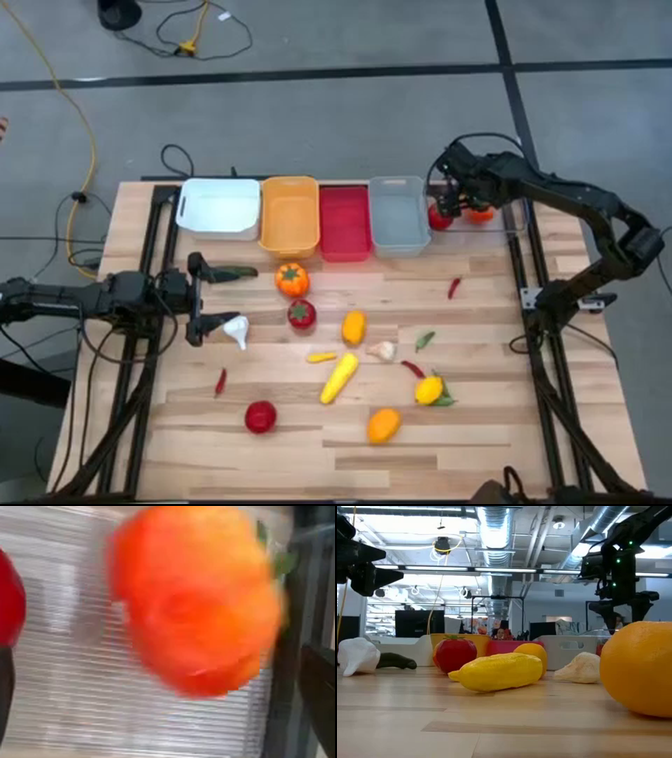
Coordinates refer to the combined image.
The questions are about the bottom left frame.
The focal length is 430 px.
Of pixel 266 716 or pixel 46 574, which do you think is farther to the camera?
pixel 266 716

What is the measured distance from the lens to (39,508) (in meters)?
0.196

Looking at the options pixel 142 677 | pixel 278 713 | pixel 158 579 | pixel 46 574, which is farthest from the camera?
pixel 278 713

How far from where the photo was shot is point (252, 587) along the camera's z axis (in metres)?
0.171

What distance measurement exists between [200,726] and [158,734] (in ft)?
0.077

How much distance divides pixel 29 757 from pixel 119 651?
66 mm

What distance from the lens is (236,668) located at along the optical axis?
0.176 metres

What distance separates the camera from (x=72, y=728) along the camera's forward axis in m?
0.210

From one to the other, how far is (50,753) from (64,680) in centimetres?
3.5

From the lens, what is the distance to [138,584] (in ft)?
0.544

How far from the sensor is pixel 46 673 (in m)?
0.204

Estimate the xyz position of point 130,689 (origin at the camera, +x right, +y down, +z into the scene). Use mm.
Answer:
(-19, 29, 219)

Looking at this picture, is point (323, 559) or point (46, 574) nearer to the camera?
point (46, 574)

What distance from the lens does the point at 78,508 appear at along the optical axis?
0.203 m

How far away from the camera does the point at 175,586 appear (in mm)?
164

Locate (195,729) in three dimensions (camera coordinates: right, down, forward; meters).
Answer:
(0.014, 0.050, 0.233)

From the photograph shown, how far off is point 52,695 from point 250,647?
0.316ft
